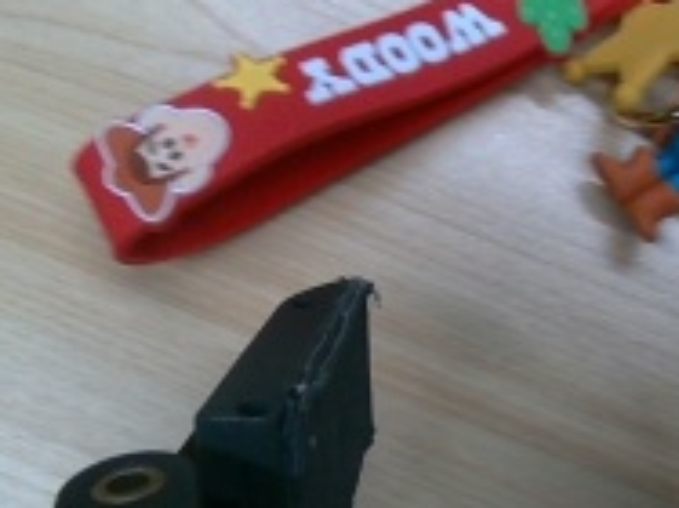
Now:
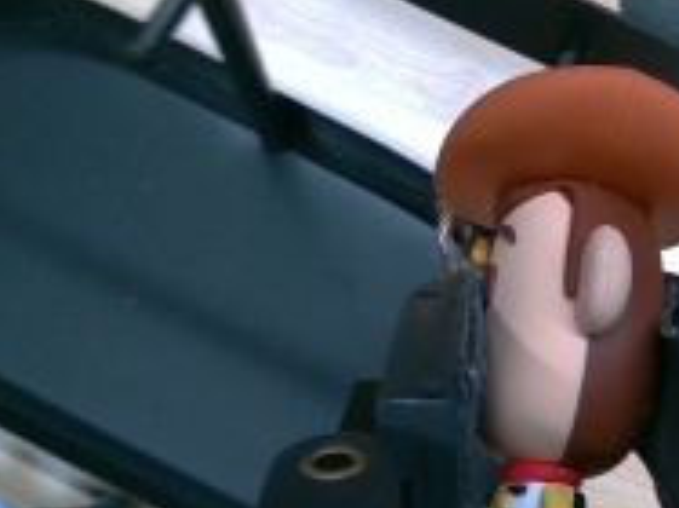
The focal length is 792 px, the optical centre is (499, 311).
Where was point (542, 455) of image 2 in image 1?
moved
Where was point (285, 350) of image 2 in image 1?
out of view
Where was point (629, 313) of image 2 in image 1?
moved
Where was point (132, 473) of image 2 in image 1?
out of view
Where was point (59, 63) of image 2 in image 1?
out of view
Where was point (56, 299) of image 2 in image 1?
out of view
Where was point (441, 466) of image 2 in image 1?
on the gripper
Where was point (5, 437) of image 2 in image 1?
out of view
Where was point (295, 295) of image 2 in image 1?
out of view
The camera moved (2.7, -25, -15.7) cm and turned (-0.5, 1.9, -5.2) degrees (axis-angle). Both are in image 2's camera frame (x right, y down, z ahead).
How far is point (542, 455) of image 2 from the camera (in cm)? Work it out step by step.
Match in image 1: it moved, so can't triangulate
Estimated depth ~ 9.3 cm
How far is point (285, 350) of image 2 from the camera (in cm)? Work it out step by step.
Match in image 1: out of view, so can't triangulate
Estimated depth ~ 31.2 cm
